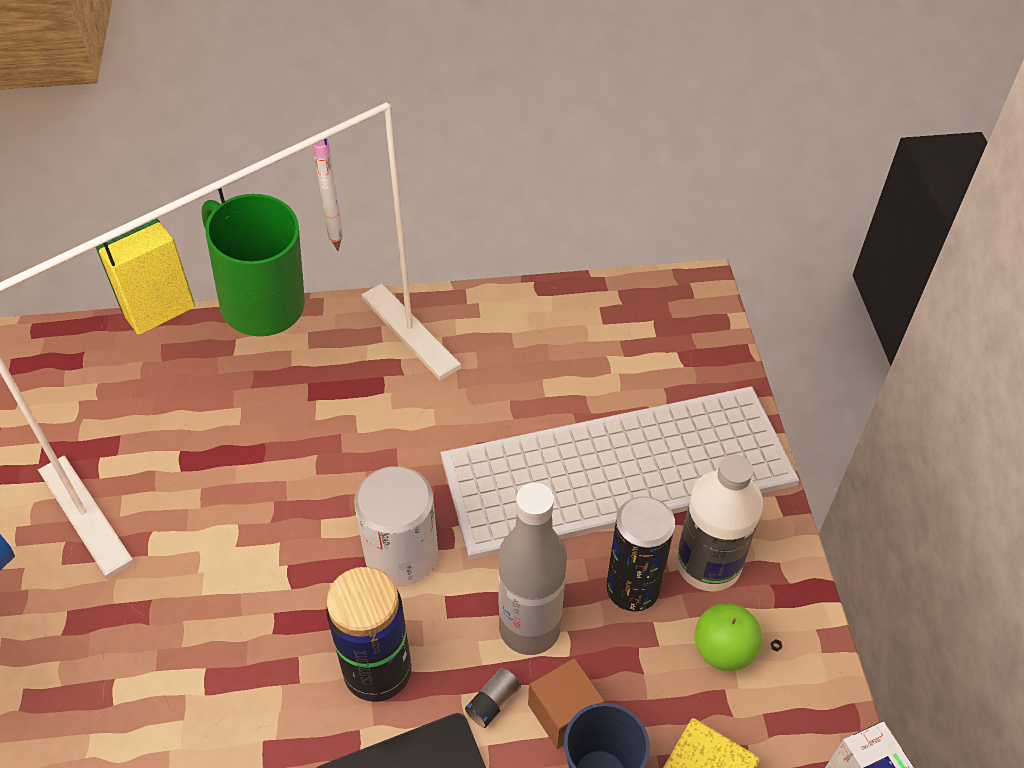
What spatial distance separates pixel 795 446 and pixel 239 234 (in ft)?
5.06

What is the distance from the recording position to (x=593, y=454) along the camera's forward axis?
119.2 centimetres

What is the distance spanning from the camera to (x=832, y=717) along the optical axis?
102.9 cm

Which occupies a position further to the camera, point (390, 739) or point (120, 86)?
point (120, 86)

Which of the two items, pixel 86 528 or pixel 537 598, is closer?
pixel 537 598

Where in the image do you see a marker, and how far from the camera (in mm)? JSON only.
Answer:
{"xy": [328, 192], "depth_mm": 1077}

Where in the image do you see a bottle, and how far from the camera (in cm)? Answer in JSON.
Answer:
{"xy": [719, 525], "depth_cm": 101.5}

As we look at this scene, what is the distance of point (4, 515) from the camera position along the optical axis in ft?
3.80

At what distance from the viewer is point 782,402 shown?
2380 millimetres

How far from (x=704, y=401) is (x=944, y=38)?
95.72 inches

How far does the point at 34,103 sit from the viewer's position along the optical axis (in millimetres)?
2989

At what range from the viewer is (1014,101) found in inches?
48.88

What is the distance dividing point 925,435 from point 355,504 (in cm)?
87.3

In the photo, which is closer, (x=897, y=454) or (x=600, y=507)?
(x=600, y=507)

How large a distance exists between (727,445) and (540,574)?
13.22 inches

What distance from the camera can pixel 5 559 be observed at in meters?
0.85

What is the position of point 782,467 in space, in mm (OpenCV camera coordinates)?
(286, 88, 1179)

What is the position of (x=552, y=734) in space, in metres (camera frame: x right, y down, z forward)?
(0.036, 0.314, 0.999)

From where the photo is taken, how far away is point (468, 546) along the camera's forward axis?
1.12 meters
